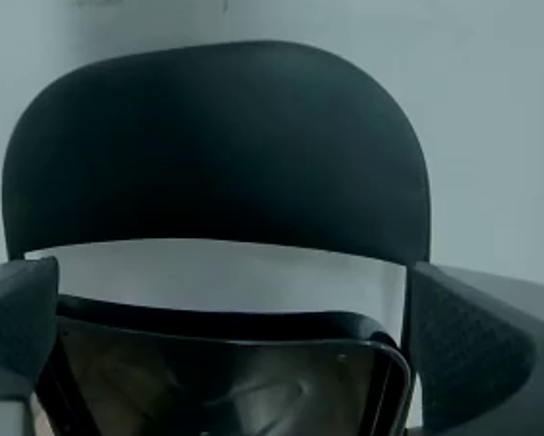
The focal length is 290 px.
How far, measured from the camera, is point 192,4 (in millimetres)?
218

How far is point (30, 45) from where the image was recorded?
0.232 m

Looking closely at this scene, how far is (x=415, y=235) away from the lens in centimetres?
27.1

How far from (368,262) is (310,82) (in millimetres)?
239

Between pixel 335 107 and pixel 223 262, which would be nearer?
pixel 335 107

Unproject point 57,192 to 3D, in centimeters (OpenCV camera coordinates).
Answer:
(-22.4, -1.5, 26.2)

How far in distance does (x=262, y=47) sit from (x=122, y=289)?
39.0 centimetres

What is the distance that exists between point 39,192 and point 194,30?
0.797 feet

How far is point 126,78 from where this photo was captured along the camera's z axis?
223mm

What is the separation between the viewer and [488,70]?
245 millimetres

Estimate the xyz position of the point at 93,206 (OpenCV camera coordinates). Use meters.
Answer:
(-0.180, -0.004, 0.269)

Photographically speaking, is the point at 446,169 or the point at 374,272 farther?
the point at 374,272

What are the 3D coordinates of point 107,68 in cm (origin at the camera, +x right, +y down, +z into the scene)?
(-15.7, -13.5, 22.3)

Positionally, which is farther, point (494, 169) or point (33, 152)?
point (494, 169)

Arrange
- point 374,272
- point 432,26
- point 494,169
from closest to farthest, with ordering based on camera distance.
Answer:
point 432,26 < point 494,169 < point 374,272

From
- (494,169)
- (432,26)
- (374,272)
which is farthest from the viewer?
(374,272)

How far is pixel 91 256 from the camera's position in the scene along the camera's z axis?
0.391 meters

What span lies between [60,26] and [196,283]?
1.204 feet

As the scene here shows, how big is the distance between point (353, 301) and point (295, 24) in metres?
0.348

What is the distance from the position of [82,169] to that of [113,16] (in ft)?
0.542

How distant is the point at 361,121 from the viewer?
231 millimetres

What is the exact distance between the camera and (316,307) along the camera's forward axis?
1.359ft

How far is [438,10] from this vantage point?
0.711 ft
